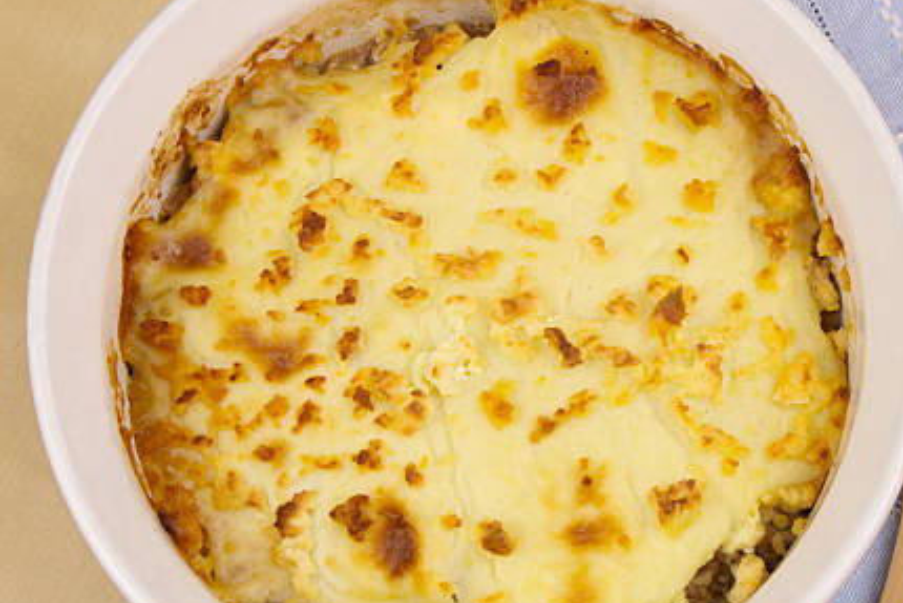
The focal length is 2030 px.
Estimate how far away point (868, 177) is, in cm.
49.2
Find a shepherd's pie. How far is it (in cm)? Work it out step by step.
Location: (486, 349)
Edges: (145, 488), (820, 217)
Apparent span = √((820 - 145)² + (488 - 217)²) = 727 px
True span ≈ 18.0 cm
Distance from the camera = focal length × true span / apparent span = 2030 × 18.0 / 727 = 50.3 cm
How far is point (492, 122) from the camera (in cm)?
50.8
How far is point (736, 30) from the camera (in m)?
0.501
